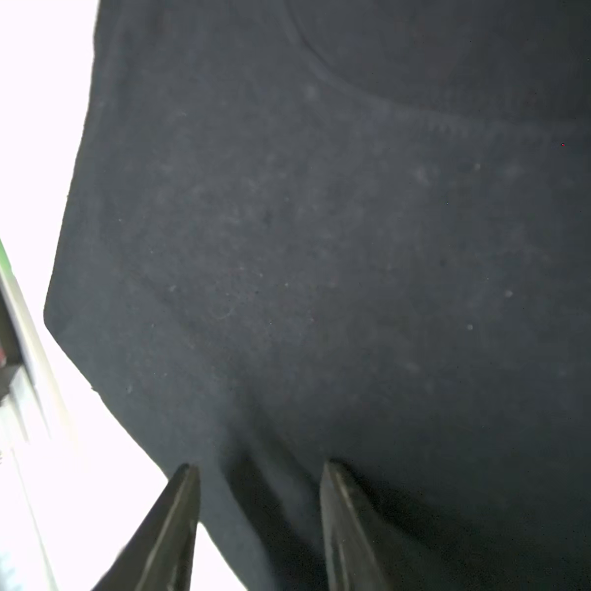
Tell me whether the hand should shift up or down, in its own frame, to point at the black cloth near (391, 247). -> up
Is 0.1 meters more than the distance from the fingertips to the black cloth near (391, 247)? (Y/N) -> Y
